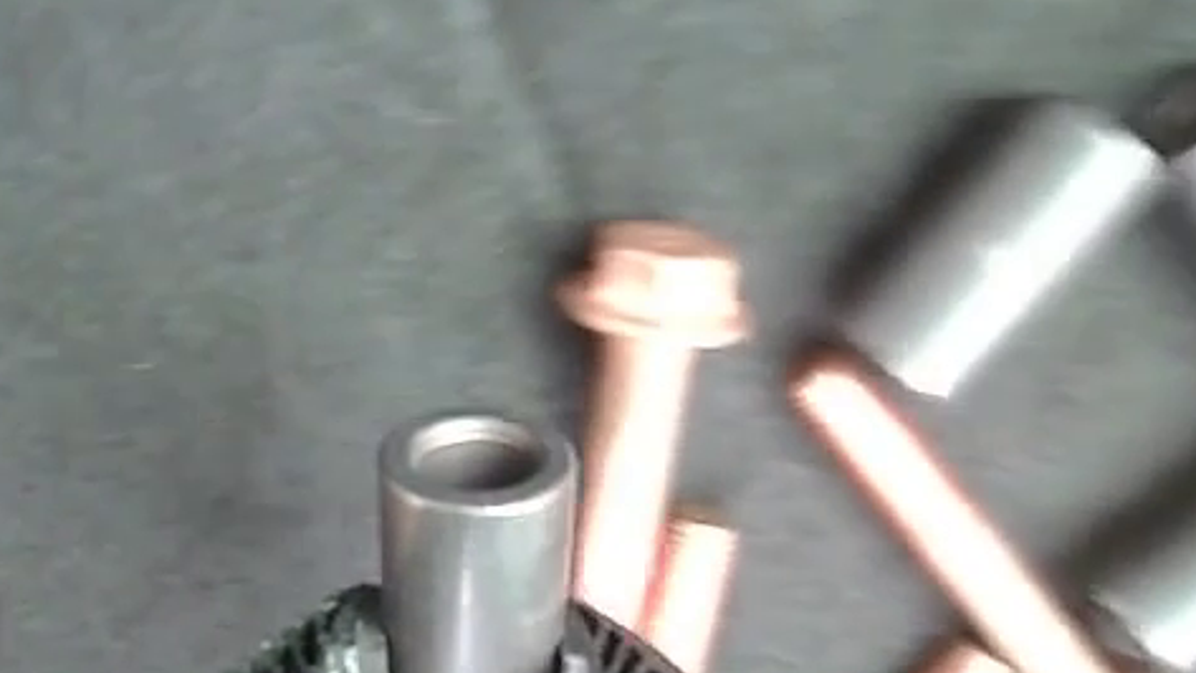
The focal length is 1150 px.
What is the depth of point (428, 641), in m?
0.12
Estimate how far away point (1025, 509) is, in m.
0.17
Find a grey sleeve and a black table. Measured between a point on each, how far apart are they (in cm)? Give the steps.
Grey sleeve: at (474, 535), depth ≈ 10.9 cm
Black table: at (77, 188), depth ≈ 14.9 cm
Gap across the image ≈ 6.7 cm
Depth gap = 14.9 - 10.9 = 4.0 cm
Distance = sqrt(gap across the image^2 + depth gap^2) = sqrt(6.7^2 + 4.0^2) = 7.8 cm
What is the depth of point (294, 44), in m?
0.14
